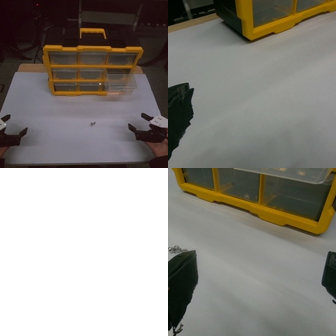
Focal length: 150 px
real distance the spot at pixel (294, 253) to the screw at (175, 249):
0.196 m.
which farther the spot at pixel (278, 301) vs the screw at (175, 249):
The screw at (175, 249).
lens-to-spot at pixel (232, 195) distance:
0.346 m.
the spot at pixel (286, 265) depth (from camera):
0.235 m.
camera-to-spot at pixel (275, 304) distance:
0.187 m.
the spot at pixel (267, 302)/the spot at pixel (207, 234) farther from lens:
The spot at pixel (207, 234).
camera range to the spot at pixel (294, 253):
0.254 m.
